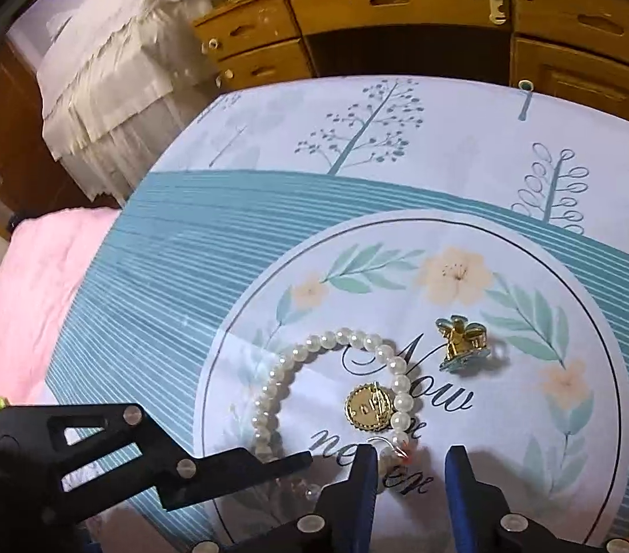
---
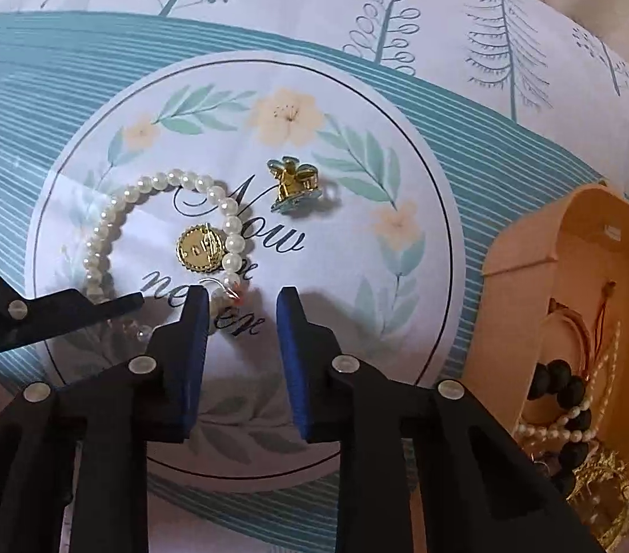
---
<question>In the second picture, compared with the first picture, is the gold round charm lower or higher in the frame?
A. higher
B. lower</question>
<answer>A</answer>
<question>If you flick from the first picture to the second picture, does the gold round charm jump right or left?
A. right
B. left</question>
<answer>B</answer>
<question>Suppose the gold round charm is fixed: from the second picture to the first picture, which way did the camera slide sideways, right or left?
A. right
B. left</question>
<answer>B</answer>
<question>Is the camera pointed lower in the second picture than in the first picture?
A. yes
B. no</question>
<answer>A</answer>
